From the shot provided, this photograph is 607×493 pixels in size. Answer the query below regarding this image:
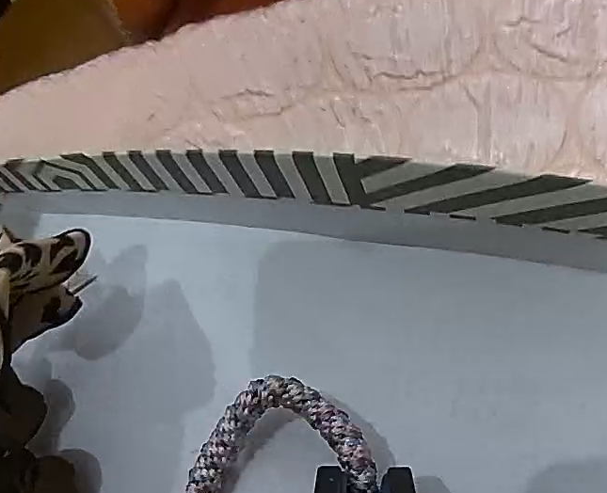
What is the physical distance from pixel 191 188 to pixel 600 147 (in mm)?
112

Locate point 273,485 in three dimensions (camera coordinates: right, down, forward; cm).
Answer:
(-0.8, 5.8, 13.3)

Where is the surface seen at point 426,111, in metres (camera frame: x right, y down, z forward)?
(0.034, -0.039, 0.158)

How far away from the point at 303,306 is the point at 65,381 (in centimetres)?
8.2

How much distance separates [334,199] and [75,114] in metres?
0.123

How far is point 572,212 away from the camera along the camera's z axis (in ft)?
0.375

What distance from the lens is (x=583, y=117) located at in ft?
0.465

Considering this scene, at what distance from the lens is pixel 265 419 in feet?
0.463

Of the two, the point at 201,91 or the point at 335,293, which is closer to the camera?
the point at 335,293

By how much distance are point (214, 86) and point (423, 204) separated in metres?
0.088

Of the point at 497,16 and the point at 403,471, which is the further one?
the point at 497,16

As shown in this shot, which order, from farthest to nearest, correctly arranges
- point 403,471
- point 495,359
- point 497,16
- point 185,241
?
point 185,241, point 497,16, point 495,359, point 403,471

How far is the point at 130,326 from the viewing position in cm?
17.0

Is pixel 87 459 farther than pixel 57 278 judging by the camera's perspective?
Yes

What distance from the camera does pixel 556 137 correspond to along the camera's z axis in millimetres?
145

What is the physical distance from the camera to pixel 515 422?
121 millimetres

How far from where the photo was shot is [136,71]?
0.653 feet

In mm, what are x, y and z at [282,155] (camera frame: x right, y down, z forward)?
(-5, -21, 132)

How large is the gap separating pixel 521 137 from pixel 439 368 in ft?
0.220

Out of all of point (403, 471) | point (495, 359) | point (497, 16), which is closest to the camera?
point (403, 471)

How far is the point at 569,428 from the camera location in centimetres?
11.6

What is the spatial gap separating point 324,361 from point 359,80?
3.20 inches

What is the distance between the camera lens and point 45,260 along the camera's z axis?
0.129 meters
